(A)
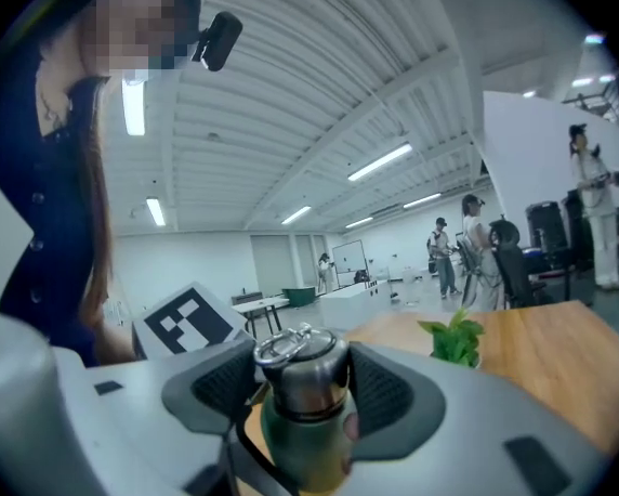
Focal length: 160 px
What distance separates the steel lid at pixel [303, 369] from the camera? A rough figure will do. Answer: 0.06m
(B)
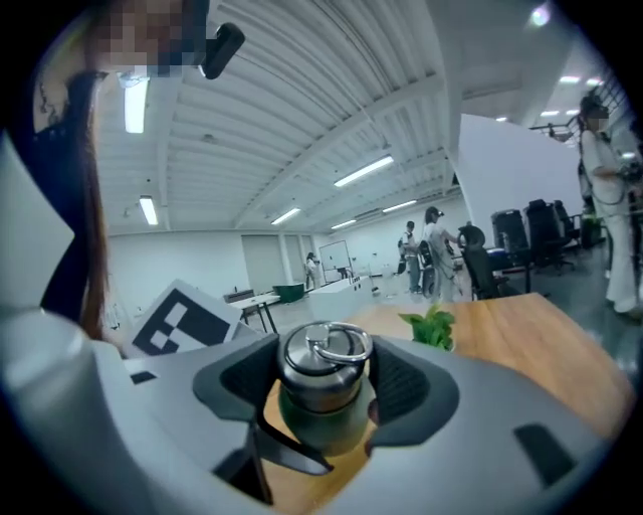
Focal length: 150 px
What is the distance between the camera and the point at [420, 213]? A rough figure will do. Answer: 4.29m
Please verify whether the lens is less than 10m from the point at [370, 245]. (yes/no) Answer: Yes
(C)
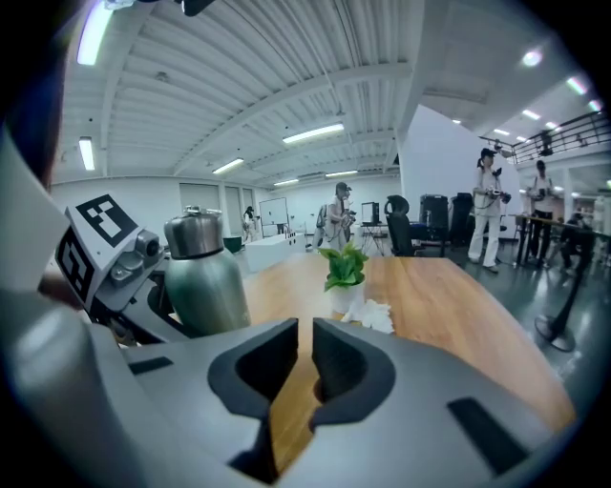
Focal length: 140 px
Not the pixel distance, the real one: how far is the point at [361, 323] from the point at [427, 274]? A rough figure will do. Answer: 0.43m
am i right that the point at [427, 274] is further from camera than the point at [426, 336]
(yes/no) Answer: Yes
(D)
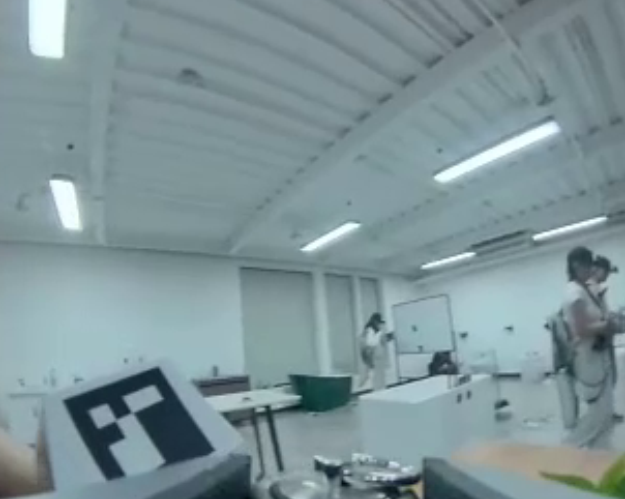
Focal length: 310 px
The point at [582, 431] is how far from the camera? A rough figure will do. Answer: 1.34m
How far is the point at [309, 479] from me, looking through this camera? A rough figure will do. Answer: 0.07m
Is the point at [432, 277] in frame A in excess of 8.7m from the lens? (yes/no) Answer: No
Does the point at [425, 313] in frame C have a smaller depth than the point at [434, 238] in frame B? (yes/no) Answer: Yes
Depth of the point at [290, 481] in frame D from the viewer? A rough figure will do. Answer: 0.07m
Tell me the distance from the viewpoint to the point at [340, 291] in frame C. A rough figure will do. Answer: 0.32m
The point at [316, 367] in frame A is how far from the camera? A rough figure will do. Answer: 0.06m
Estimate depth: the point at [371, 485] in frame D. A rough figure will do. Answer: 0.07m
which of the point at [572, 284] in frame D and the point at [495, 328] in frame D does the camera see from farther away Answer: The point at [495, 328] in frame D
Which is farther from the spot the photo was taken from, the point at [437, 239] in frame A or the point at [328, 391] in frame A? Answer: The point at [437, 239] in frame A
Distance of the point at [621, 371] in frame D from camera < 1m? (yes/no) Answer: No
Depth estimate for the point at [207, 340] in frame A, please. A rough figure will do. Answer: 0.11m
